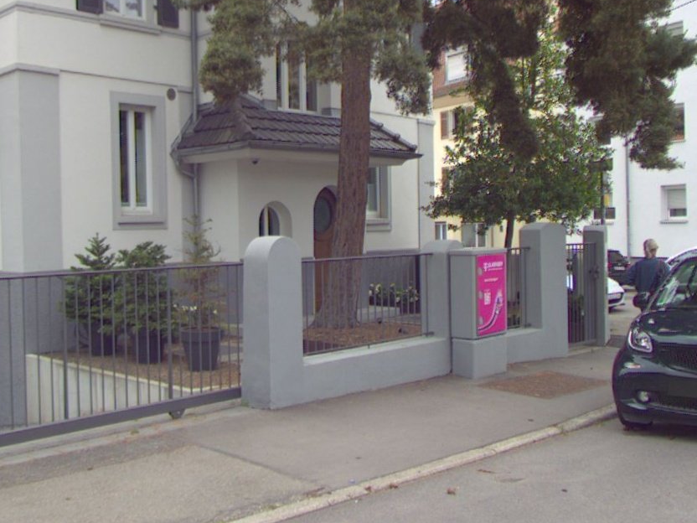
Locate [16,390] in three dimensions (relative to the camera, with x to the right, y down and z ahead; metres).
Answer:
(-5.07, 1.90, 12.18)

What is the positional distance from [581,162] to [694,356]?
29.7 feet

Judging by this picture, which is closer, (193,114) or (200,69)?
(200,69)

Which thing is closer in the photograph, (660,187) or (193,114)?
(193,114)

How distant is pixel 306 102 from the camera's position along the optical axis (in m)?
16.9

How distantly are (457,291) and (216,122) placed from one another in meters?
5.86

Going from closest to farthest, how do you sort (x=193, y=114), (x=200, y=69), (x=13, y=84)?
(x=200, y=69) → (x=13, y=84) → (x=193, y=114)

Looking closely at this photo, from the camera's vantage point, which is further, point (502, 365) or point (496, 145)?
point (496, 145)

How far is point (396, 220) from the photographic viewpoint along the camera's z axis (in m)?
19.1

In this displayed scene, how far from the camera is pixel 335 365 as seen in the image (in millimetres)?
8318

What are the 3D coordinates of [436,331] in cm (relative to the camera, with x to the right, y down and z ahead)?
(99, 78, 990)

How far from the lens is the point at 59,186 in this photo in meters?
12.4

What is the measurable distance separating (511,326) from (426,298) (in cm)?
189

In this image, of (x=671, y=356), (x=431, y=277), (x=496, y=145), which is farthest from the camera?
(x=496, y=145)

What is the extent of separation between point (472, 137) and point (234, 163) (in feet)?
18.5

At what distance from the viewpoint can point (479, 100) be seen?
1748 cm

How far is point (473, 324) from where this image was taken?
969cm

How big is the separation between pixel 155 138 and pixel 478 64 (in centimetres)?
544

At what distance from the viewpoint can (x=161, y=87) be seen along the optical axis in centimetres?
1394

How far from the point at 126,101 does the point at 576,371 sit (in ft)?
26.6

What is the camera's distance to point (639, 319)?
7731 millimetres

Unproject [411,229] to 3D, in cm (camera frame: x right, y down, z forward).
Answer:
(138, -73, 1947)

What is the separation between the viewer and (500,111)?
44.5 feet
